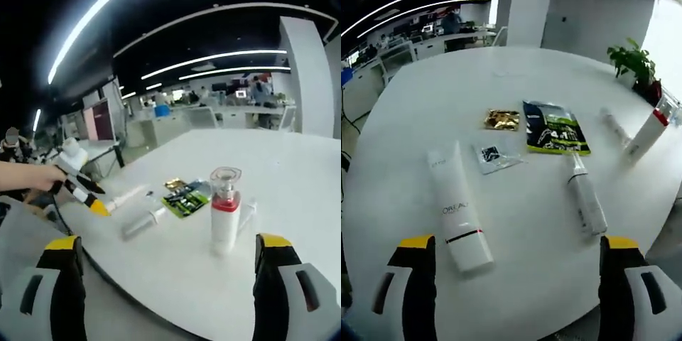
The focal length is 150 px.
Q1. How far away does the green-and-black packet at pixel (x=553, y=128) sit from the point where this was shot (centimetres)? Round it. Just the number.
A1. 27

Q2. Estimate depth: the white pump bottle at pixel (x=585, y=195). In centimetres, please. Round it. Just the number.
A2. 17

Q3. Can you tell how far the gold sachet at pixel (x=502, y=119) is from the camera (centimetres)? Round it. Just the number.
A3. 28

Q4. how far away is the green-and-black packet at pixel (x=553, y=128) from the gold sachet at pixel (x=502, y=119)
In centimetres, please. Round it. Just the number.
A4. 10

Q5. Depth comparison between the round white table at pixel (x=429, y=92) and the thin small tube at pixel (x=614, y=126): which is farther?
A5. round white table

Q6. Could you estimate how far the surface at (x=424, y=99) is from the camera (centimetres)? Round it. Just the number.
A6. 32

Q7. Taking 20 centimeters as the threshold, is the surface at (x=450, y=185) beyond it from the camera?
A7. no

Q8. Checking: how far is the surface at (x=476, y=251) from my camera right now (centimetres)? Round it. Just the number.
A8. 13

